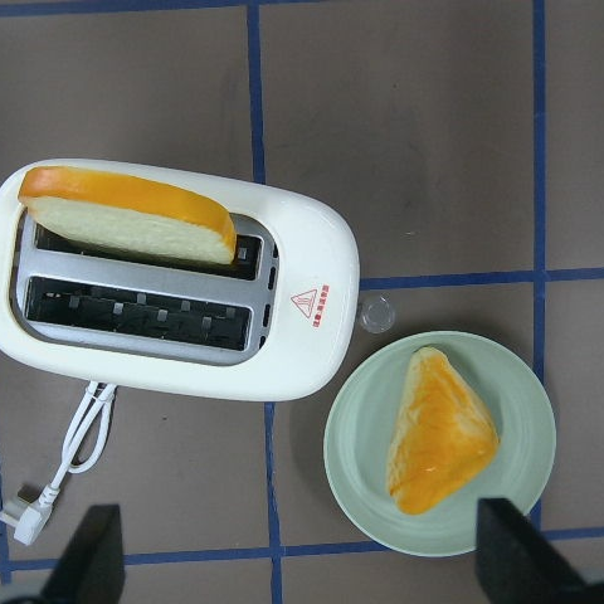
### How far should I advance the hand so its fingertips are level with the toaster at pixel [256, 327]?
[a] 19 cm [b] 6 cm [c] 11 cm [d] 32 cm
a

### Say the move that gets the fingers lined up with the toaster.
[a] left 1 cm, up 2 cm [b] left 1 cm, down 2 cm
a

